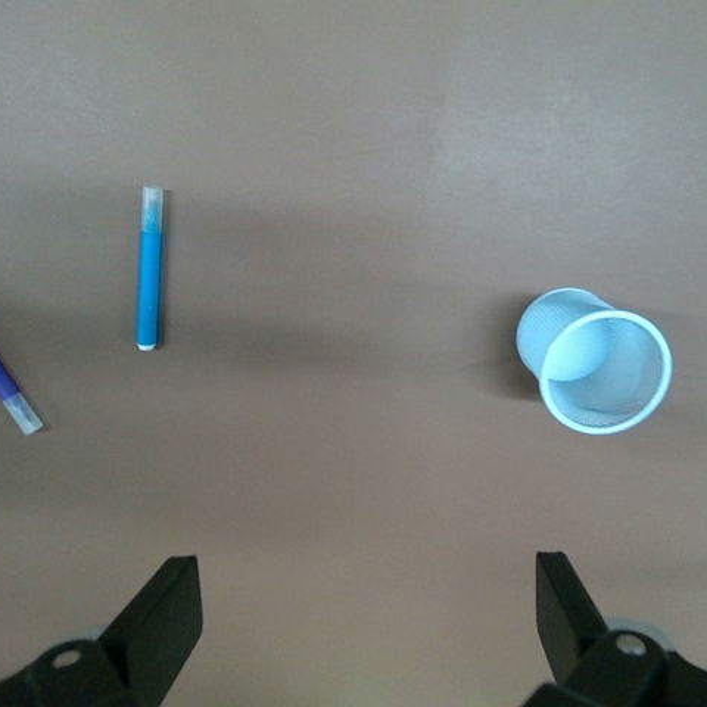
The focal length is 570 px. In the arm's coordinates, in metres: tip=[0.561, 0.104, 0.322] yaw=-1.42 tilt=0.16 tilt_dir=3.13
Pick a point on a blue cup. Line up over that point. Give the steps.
Blue cup: pixel (598, 360)
Going straight down, the gripper lands at: (399, 320)
Gap right in the image ≈ 0.167 m
Gap up in the image ≈ -0.033 m
Image right, in the arm's axes = (cos(yaw), sin(yaw)) = (cos(-1.42), sin(-1.42)) = (0.150, -0.989)
Image up, in the arm's axes = (-sin(yaw), cos(yaw)) = (0.989, 0.150)
Move = gap right · image right + gap up · image up = 0.167 · (0.150, -0.989) + (-0.033) · (0.989, 0.150) = (-0.008, -0.170) m
Goal = tip + move = (0.561, 0.104) + (-0.008, -0.170) = (0.553, -0.066) m
Length of the move = √((-0.008)² + (-0.170)²) = 0.170 m
Lined up before moving (within 0.02 m)? 0.170 ≥ 0.02, so no
